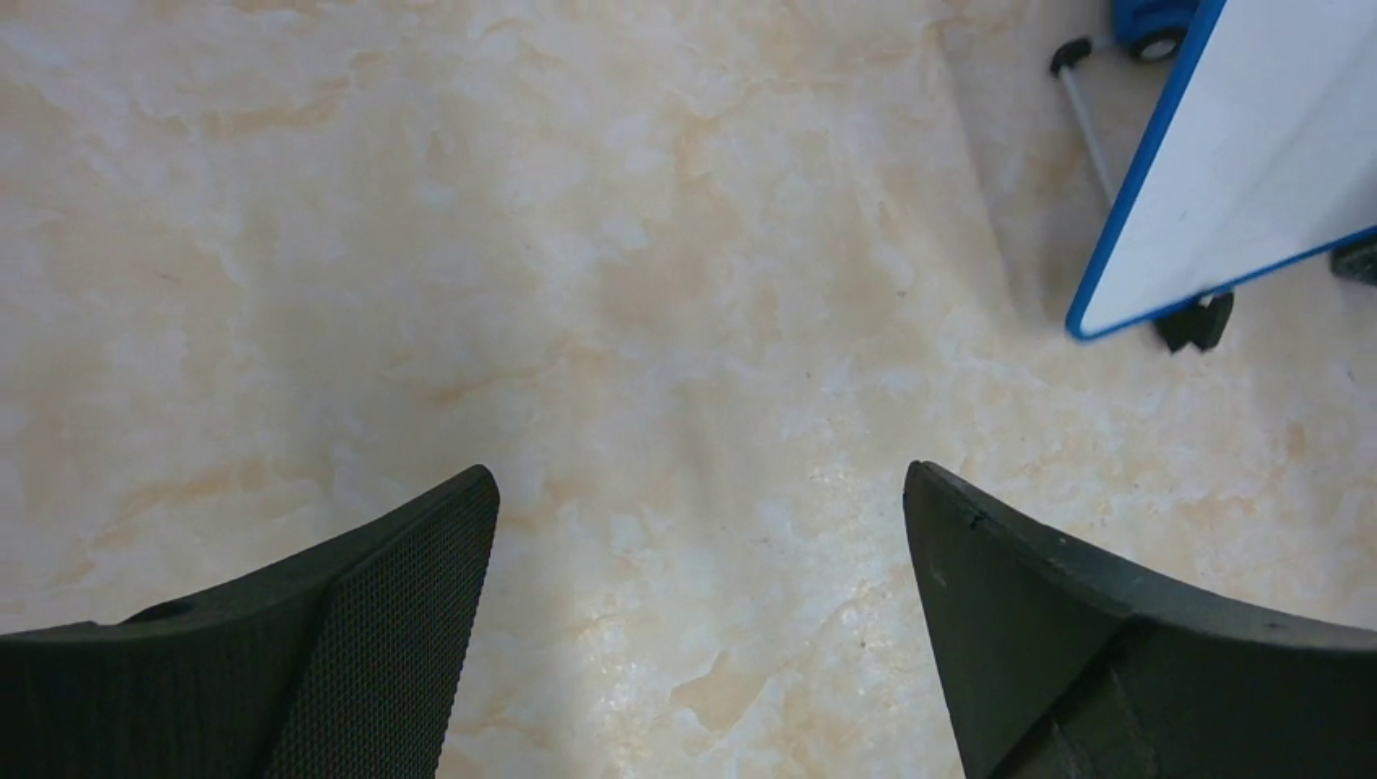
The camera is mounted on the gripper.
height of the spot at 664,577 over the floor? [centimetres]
0 cm
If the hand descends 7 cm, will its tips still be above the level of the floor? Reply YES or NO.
YES
